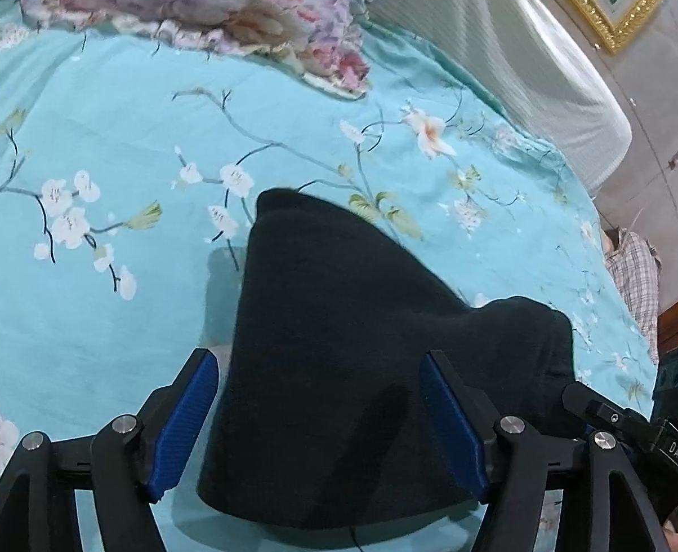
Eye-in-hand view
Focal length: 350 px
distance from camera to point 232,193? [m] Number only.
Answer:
0.236
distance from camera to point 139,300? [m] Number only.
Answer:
0.162
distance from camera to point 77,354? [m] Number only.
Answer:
0.129
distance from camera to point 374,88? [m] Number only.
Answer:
0.464
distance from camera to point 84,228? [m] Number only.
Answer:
0.161
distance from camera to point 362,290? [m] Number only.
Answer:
0.162
